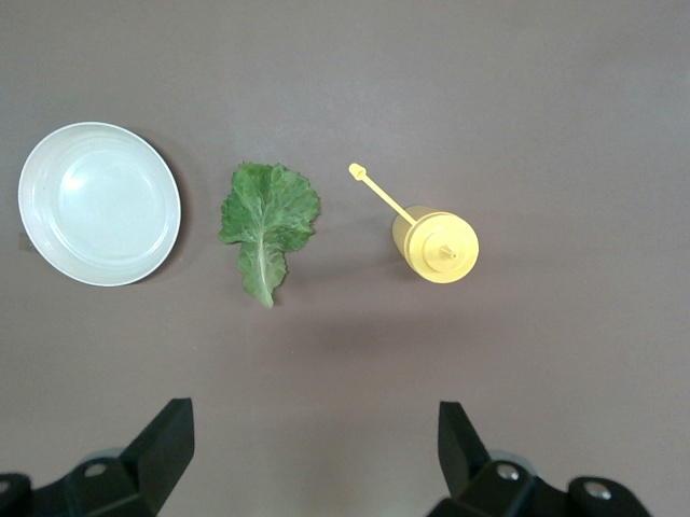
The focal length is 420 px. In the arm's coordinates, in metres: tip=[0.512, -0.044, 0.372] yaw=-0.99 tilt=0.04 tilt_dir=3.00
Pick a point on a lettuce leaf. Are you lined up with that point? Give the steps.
Lettuce leaf: pixel (272, 207)
Where the gripper would land: (343, 264)
Offset right in the picture ≈ -0.086 m
Offset up in the picture ≈ 0.075 m
Picture right, in the arm's axes = (cos(yaw), sin(yaw)) = (cos(-0.99), sin(-0.99)) = (0.549, -0.836)
Picture up, in the arm's axes = (-sin(yaw), cos(yaw)) = (0.836, 0.549)
Move = offset right · picture right + offset up · picture up = -0.086 · (0.549, -0.836) + 0.075 · (0.836, 0.549) = (0.015, 0.113) m
Target = tip + move = (0.512, -0.044) + (0.015, 0.113) = (0.527, 0.069) m
Length of the move = √(0.015² + 0.113²) = 0.114 m
Lined up (within 0.02 m)? 0.114 ≥ 0.02, so no
